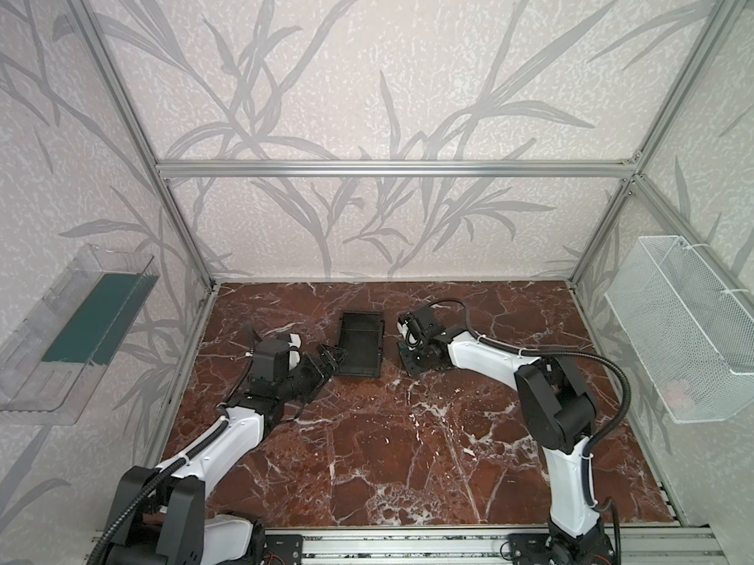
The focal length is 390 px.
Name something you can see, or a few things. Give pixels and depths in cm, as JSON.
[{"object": "black rectangular plastic bin", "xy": [343, 359], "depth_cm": 81.7}]
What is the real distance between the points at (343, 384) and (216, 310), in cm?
47.0
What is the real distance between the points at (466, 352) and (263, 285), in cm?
76.9
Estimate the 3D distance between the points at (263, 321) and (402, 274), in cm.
46.5
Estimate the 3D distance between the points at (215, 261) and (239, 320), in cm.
22.5
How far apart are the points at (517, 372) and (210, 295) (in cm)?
101.7
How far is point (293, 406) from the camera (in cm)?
95.9
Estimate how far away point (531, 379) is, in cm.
54.8
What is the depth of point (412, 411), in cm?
95.5
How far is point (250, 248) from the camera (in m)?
1.18
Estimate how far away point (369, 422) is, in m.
0.94
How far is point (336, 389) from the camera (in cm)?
99.1
